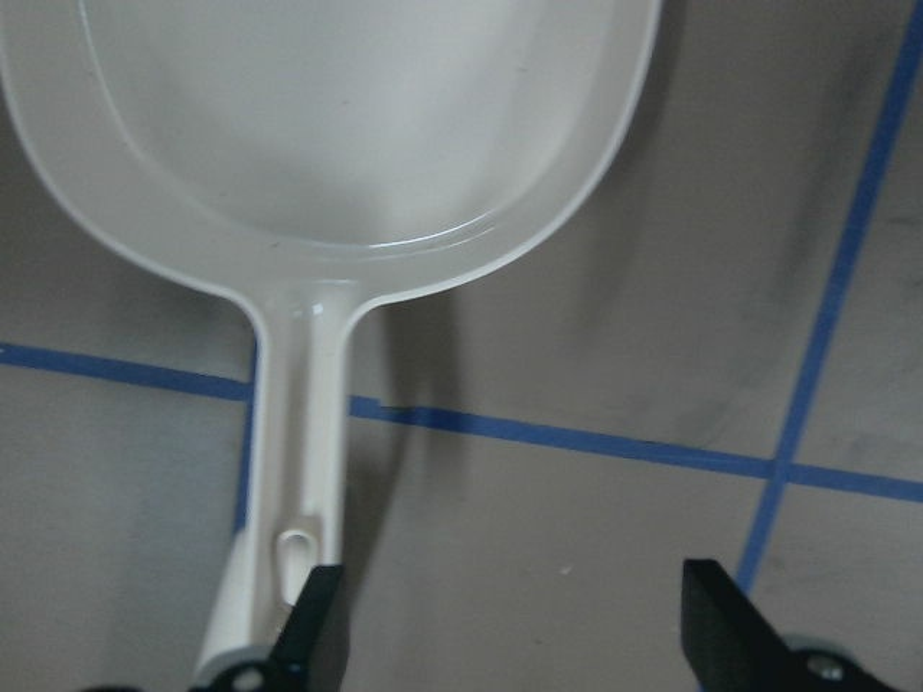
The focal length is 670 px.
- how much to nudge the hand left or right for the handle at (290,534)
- left by 2.8 inches
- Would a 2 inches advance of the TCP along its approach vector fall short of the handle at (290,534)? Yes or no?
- yes
